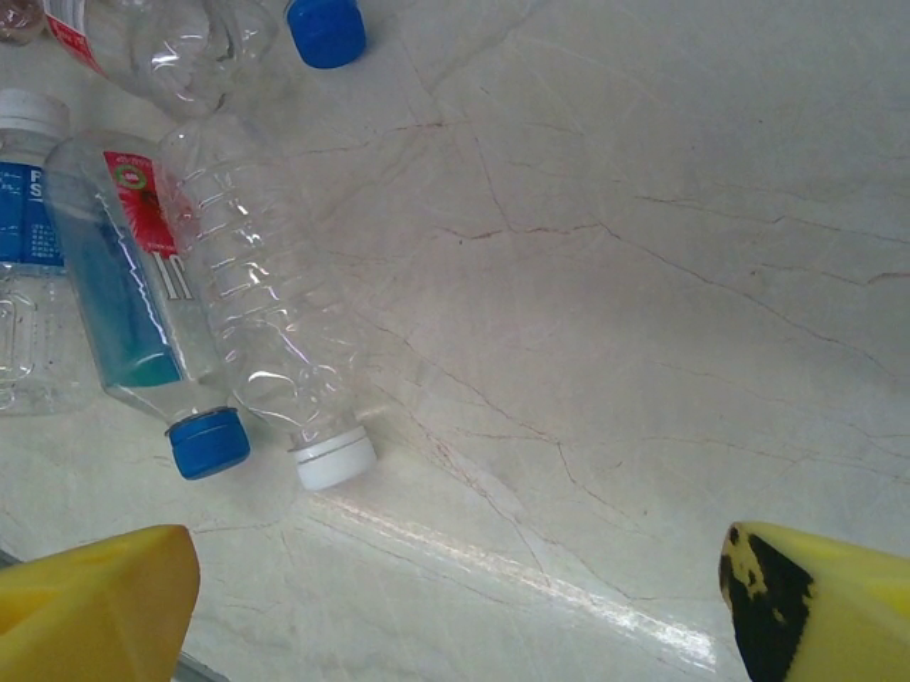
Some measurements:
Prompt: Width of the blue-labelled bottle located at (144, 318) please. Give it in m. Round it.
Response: Roughly 0.05 m.

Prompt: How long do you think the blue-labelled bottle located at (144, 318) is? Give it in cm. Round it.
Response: Roughly 16 cm.

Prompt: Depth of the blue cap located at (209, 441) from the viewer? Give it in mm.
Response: Roughly 234 mm.

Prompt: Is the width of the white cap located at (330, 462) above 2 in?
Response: Nope.

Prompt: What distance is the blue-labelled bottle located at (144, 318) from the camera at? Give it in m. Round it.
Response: Roughly 0.23 m.

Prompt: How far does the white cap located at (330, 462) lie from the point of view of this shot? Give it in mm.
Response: Roughly 220 mm.

